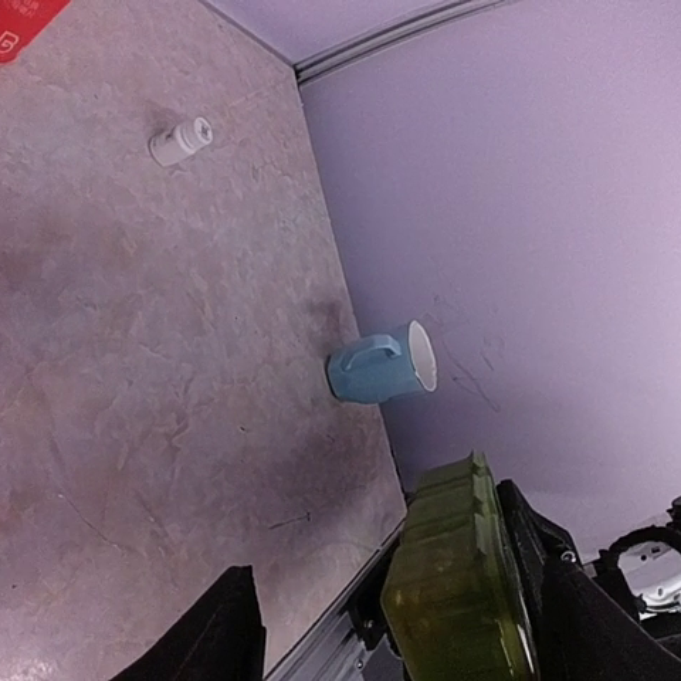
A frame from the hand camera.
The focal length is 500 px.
**To touch the pale blue mug and then the white bottle at pixel [170, 148], should the gripper travel to the left or right?
A. left
B. right**
A

**Should I tell a person facing the camera to turn to their right from the white bottle at pixel [170, 148] to find the pale blue mug?
A. yes
B. no**
B

